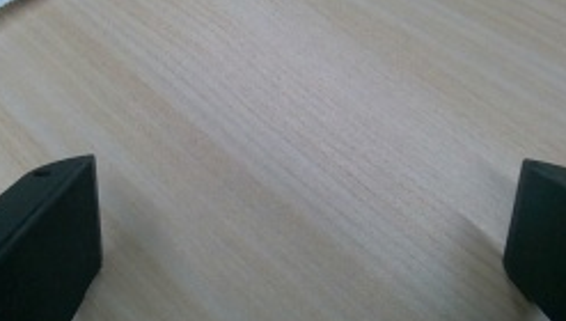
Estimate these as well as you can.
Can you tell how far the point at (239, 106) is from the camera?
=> I'd estimate 11.8 cm.
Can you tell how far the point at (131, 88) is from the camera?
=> I'd estimate 11.9 cm.
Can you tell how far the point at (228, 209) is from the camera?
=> I'd estimate 10.6 cm.
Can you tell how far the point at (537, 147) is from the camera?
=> I'd estimate 11.7 cm.
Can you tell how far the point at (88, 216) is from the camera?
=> I'd estimate 8.0 cm.
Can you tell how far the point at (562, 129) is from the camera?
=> I'd estimate 12.0 cm.
